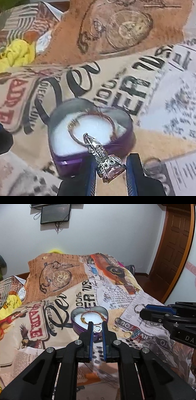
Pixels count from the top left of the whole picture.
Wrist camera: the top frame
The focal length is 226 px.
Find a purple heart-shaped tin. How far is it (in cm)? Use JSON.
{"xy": [70, 166], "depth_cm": 22.5}
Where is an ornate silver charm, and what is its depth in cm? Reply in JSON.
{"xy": [105, 158], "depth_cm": 12.8}
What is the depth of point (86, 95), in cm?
34.5
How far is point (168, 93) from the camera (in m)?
0.321
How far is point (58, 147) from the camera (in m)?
0.240
